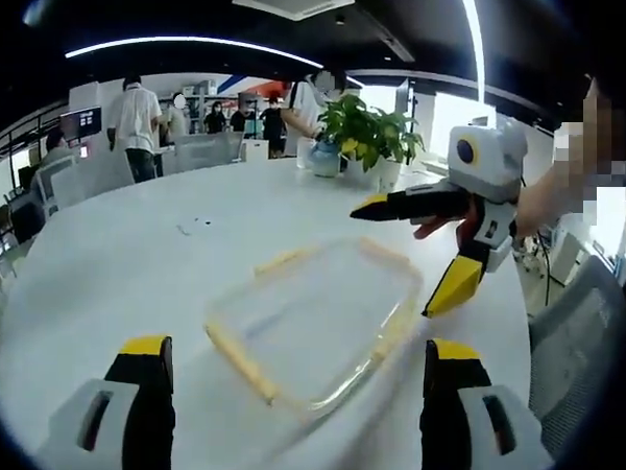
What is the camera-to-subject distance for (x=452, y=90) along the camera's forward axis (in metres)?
3.604

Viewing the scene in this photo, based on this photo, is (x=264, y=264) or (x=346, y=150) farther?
(x=346, y=150)

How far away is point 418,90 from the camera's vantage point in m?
4.167

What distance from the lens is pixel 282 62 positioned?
13.368ft

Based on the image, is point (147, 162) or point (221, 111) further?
point (221, 111)

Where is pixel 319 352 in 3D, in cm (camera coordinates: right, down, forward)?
(0.7, 10.9, 18.6)

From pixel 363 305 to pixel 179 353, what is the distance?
0.679ft

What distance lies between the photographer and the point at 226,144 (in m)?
1.954

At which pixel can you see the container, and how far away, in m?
(311,320), 0.223 m

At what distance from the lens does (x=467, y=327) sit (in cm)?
21.5

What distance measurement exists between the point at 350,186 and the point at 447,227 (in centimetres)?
36.1

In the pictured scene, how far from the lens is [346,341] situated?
201 mm

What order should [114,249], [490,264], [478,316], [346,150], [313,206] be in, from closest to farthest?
[490,264] < [478,316] < [114,249] < [313,206] < [346,150]

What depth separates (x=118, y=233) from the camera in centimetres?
33.0

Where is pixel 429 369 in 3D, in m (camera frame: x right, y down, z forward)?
(0.050, 0.056, 0.071)

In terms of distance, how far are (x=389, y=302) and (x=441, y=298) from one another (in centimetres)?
15.4

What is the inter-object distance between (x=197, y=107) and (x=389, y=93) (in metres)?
4.837

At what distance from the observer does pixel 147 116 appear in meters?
1.506

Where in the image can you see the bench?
[128,262]
